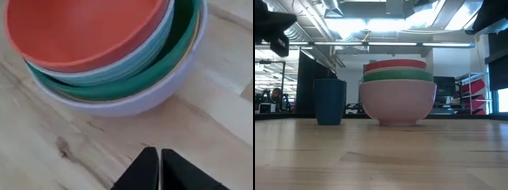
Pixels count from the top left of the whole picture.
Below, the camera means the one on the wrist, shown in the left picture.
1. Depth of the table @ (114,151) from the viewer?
319 mm
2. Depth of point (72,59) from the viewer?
267 mm
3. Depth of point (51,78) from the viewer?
251 mm
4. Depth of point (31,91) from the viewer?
385 mm
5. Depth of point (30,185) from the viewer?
329 mm
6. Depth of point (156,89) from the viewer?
237 mm
